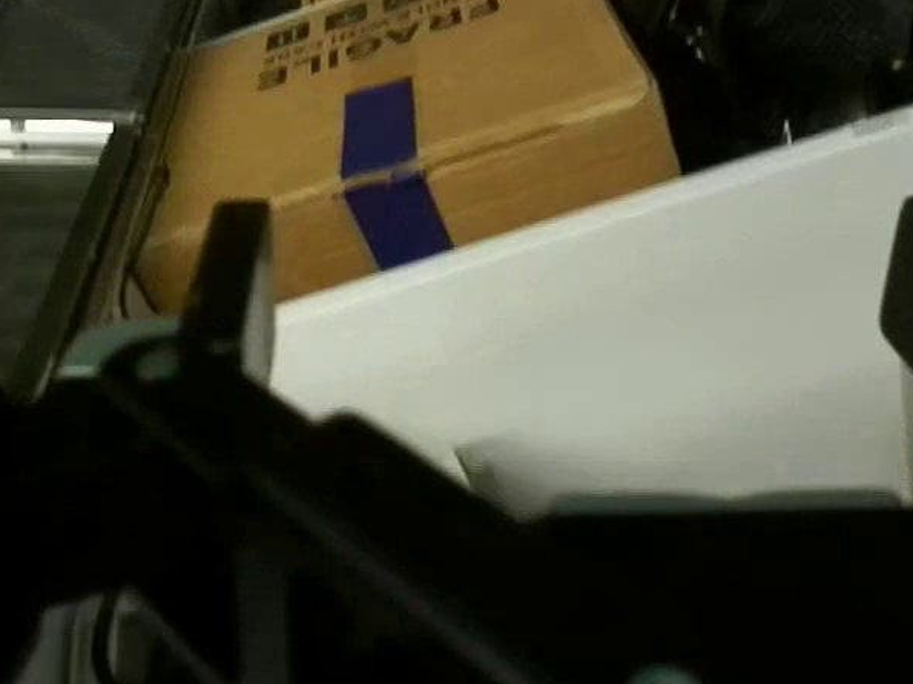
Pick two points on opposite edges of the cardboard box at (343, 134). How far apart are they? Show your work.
True span ≈ 31.6 cm
Opposite edges: (160, 192), (633, 43)
Span in the image = √((633 − 160)² + (192 − 43)²) = 496 px
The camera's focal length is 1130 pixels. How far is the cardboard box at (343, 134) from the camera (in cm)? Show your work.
Distance = focal length × true span / span in the image = 1130 × 31.6 / 496 = 72.0 cm
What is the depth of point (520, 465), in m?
0.626
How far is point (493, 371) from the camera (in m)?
0.599
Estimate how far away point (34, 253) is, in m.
0.620
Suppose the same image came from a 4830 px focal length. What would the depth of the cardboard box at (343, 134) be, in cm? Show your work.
Distance = focal length × true span / span in the image = 4830 × 31.6 / 496 = 307.7 cm
